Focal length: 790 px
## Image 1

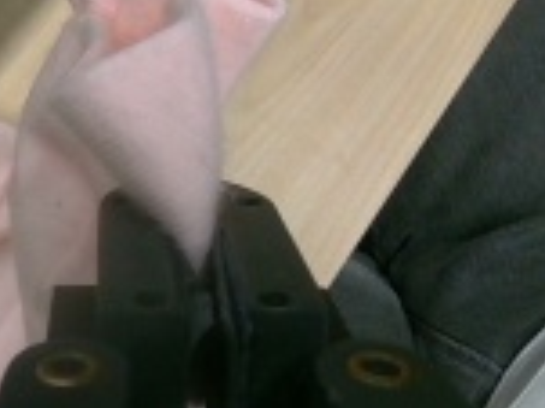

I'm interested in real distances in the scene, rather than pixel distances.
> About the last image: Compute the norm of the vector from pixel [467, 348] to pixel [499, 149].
0.108 m.
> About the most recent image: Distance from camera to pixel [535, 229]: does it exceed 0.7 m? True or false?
False.
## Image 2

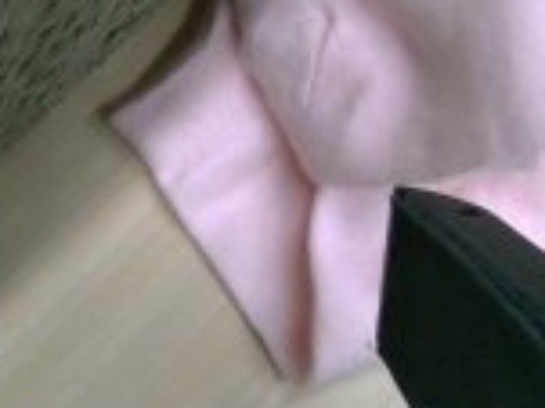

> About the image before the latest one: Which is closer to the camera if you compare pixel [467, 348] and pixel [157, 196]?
Pixel [157, 196].
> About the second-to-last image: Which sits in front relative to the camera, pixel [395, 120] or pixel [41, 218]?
Pixel [41, 218].
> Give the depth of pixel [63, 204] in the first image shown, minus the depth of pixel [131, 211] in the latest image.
-0.051 m.
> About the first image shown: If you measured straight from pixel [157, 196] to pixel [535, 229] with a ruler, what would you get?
0.377 m.
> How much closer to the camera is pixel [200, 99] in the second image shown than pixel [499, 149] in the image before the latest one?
0.260 m.
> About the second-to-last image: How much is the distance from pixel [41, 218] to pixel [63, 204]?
0.006 m.
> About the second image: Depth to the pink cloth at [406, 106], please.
0.169 m.
